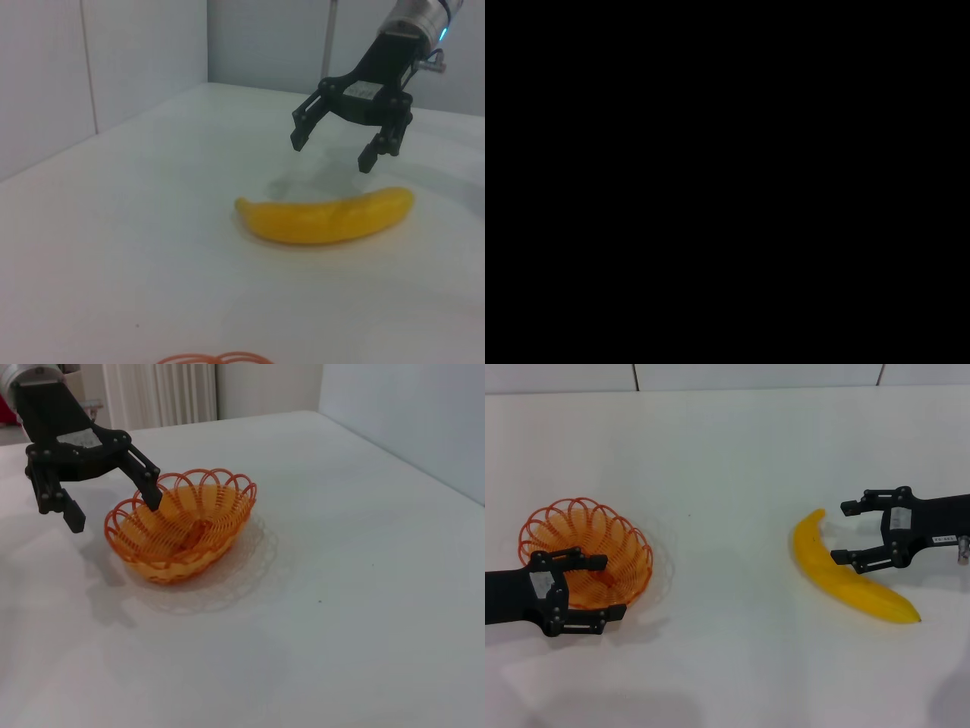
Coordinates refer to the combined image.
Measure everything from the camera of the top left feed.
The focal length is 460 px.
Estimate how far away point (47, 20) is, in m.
0.512
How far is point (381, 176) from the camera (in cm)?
54.8
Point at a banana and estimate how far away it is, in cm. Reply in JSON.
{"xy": [326, 217], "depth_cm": 40.7}
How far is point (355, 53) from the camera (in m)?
0.799
